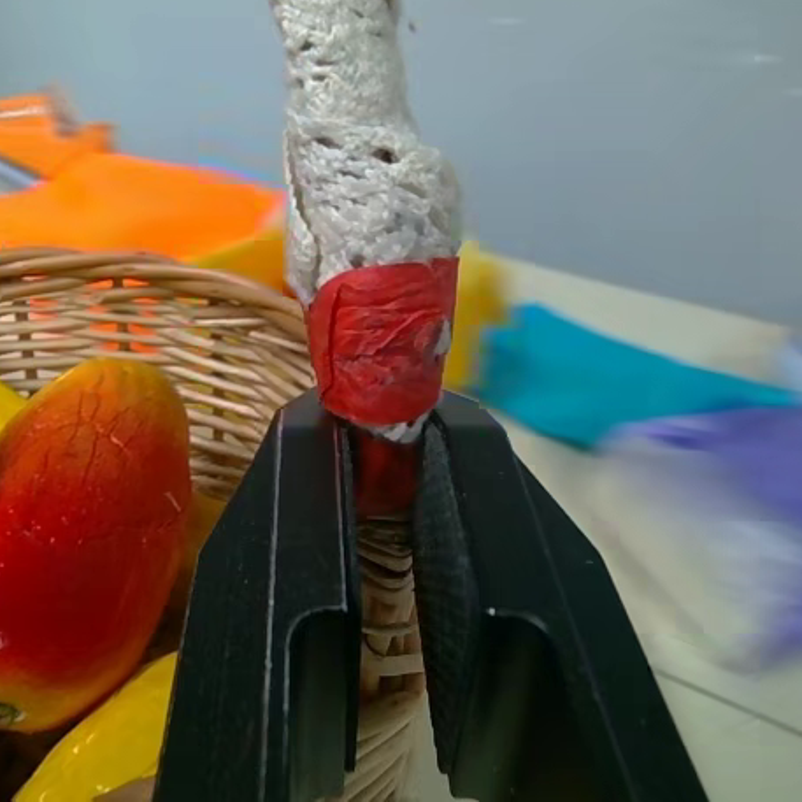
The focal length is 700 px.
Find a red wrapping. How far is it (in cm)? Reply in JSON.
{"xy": [381, 339], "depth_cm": 7.2}
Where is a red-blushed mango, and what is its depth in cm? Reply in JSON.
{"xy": [57, 541], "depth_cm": 12.0}
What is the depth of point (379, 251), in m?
0.072
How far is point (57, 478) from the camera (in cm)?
12.7
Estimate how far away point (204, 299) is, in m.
0.212
